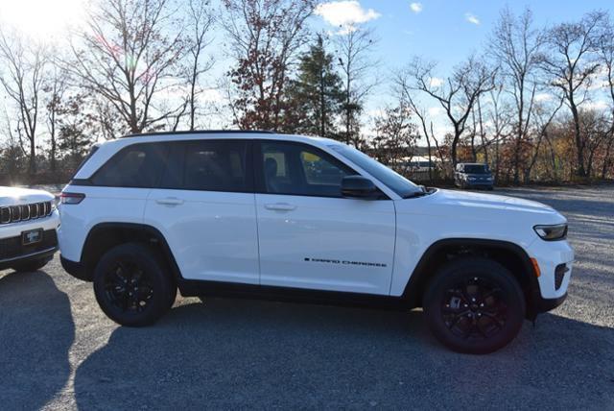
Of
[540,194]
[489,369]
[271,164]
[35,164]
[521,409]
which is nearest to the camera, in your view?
[521,409]

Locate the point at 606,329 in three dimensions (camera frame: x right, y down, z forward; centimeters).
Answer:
(277, 115, 445)

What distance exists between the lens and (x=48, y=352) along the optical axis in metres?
4.00

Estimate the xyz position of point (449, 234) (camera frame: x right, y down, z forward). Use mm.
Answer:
(1122, 231, 3793)

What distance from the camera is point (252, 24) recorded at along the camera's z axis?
2928 centimetres

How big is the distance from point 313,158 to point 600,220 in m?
12.6

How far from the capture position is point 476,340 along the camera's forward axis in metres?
3.89

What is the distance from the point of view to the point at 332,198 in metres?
4.03

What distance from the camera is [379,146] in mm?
36375

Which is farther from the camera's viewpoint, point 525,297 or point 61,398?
point 525,297

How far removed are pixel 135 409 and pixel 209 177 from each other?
6.78ft

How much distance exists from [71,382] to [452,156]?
38796 millimetres

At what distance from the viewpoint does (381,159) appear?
118 ft

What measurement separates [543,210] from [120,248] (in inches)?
148

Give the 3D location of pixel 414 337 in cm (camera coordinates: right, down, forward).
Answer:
(96, 118, 429)

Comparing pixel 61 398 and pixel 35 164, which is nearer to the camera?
pixel 61 398

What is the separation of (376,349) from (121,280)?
2.46m

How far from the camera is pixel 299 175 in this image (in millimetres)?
4227

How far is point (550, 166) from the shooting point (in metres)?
49.0

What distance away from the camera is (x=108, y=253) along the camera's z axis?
454cm

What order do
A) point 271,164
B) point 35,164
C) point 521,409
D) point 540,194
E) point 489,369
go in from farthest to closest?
point 35,164
point 540,194
point 271,164
point 489,369
point 521,409

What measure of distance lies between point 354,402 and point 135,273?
2.50 metres
